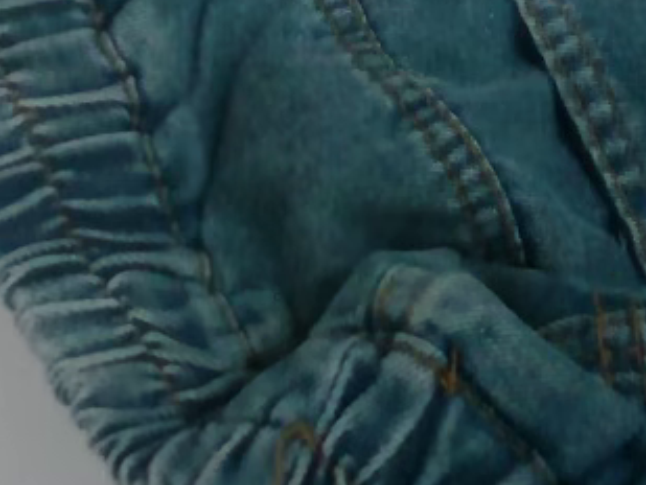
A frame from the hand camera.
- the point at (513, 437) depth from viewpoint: 9.4 inches.
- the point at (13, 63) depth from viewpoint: 10.8 inches.
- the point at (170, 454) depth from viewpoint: 9.9 inches.
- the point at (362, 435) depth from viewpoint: 9.4 inches.
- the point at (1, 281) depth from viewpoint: 10.6 inches.
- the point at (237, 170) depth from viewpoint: 10.6 inches.
